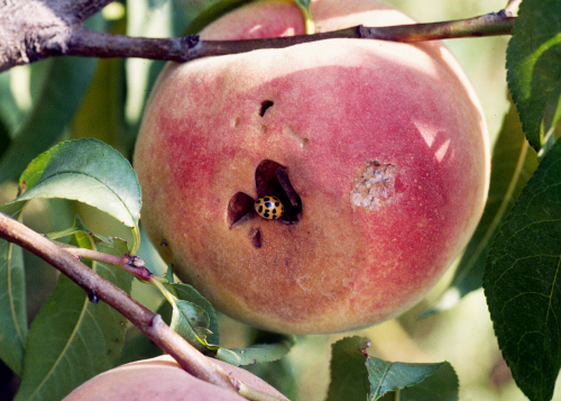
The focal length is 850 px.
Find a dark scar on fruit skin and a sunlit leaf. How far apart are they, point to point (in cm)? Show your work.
Dark scar on fruit skin: at (266, 188), depth ~ 17.8 cm
Sunlit leaf: at (72, 337), depth ~ 19.7 cm
Offset in the image plane ~ 5.7 cm
Depth offset = 19.7 - 17.8 = 1.9 cm
Total distance = sqrt(offset in the image plane**2 + depth offset**2) = sqrt(5.7**2 + 1.9**2) = 6.0 cm
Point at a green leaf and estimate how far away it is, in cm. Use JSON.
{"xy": [495, 210], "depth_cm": 22.6}
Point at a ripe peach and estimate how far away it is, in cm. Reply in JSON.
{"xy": [163, 383], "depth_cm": 15.2}
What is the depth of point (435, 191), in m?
0.177
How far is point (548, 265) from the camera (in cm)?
16.4
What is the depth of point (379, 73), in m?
0.177
